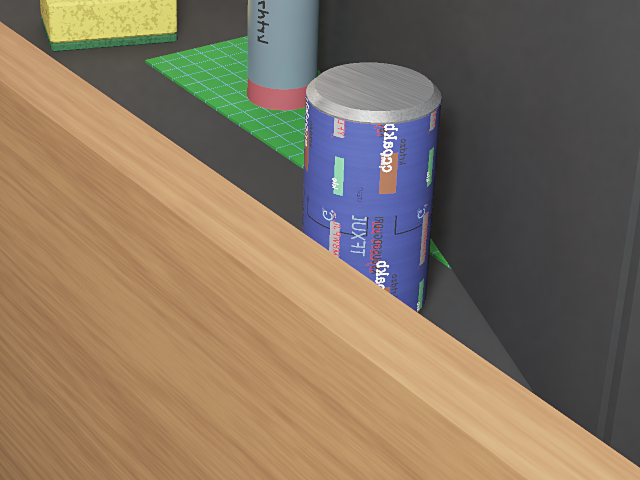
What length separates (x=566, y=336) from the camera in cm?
67.9

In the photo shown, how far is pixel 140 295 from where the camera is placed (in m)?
0.40

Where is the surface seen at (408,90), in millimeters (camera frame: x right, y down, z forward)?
(43, -72, 733)

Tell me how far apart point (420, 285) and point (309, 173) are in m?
0.08

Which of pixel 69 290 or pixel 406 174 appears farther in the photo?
pixel 406 174

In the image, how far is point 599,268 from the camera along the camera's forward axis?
2.092 feet

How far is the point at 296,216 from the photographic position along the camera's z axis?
87.2 centimetres

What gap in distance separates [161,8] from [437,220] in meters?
0.34

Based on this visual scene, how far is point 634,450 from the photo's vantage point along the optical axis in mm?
660

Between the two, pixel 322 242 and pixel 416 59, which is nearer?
pixel 322 242

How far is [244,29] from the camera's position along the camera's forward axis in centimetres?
111.8

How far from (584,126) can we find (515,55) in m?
0.08

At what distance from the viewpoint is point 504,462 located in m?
0.29

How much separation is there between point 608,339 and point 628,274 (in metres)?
0.03

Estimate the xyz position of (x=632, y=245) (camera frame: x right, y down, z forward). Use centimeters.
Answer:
(12.6, 0.2, 61.3)

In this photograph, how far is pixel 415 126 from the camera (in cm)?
71.7

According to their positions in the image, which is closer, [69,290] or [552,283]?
[69,290]

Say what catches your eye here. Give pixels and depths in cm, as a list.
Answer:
- can (373, 172): 72.2 cm
